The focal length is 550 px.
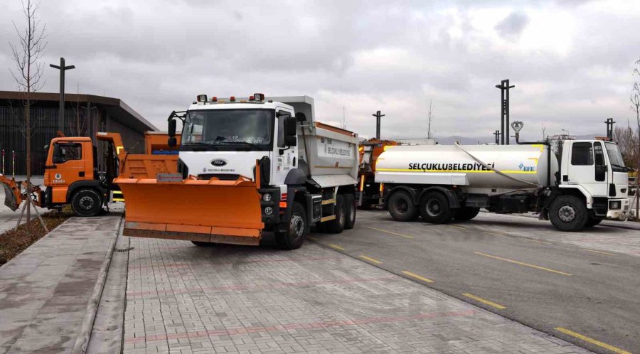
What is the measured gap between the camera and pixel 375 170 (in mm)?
19562

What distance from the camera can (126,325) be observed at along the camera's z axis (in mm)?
6180

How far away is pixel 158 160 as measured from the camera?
1825 cm

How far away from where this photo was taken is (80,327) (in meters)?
5.77

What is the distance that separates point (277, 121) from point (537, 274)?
545cm

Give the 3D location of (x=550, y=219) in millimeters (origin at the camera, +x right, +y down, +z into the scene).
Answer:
(6862, 1258, 16438)

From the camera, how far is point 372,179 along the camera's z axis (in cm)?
2239

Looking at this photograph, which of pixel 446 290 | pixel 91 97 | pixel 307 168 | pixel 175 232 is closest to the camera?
pixel 446 290

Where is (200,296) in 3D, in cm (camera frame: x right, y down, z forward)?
(-162, 162, 750)

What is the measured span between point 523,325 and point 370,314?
68.3 inches

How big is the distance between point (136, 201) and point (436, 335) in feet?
21.5

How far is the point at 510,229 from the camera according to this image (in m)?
16.6

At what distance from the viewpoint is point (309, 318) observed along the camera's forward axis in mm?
6434

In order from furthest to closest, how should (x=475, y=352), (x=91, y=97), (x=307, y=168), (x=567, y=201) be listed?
(x=91, y=97)
(x=567, y=201)
(x=307, y=168)
(x=475, y=352)

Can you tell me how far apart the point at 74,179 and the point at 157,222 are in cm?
928

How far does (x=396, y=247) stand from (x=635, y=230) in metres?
9.13

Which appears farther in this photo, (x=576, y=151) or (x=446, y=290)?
(x=576, y=151)

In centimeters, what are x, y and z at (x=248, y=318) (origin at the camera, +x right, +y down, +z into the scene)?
(-83, 165, 642)

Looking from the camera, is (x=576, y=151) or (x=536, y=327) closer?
(x=536, y=327)

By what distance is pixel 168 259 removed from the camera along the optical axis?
10.5 metres

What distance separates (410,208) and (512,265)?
26.9ft

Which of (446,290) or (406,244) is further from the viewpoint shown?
(406,244)

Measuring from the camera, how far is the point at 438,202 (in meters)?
17.9
